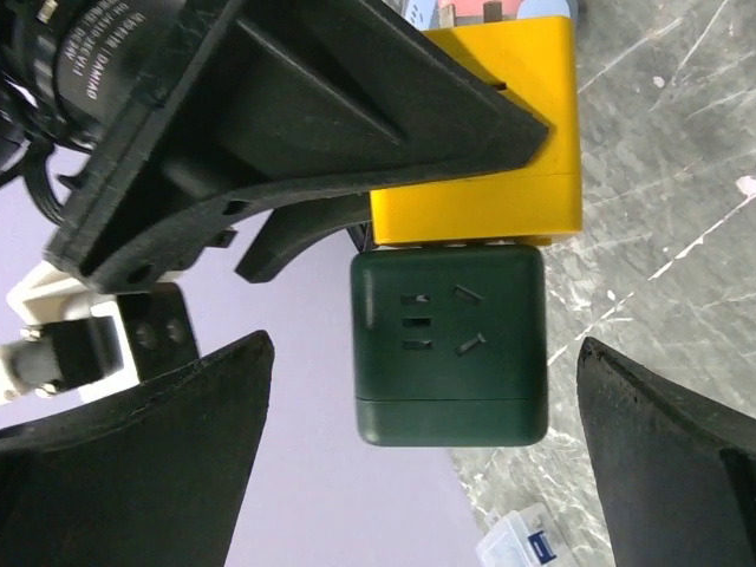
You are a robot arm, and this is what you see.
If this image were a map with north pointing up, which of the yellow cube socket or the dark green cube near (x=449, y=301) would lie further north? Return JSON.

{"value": "the yellow cube socket"}

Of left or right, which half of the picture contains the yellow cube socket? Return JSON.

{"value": "right"}

